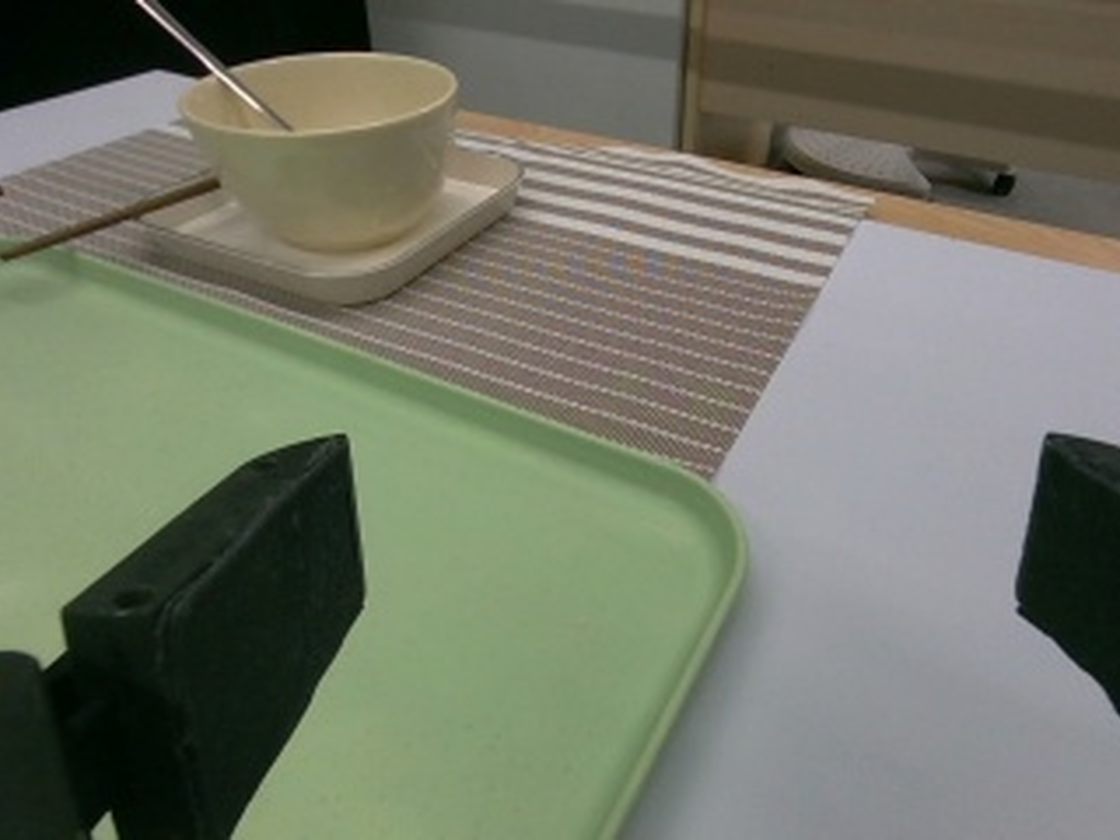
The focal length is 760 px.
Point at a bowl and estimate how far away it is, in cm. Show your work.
Pixel: (334, 183)
Endpoints: (204, 152), (446, 152)
Size in the image = 446 - 204 = 242 px
True size ~ 9.9 cm
Depth = focal length * true size / size in the image = 760 * 9.9 / 242 = 31.1 cm
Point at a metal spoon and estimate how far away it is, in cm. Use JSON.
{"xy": [243, 92], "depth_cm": 35.7}
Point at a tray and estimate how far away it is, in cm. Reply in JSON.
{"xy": [89, 390], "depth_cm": 27.3}
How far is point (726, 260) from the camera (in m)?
0.369
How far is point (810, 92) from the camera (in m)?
1.362
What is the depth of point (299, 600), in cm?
7.9
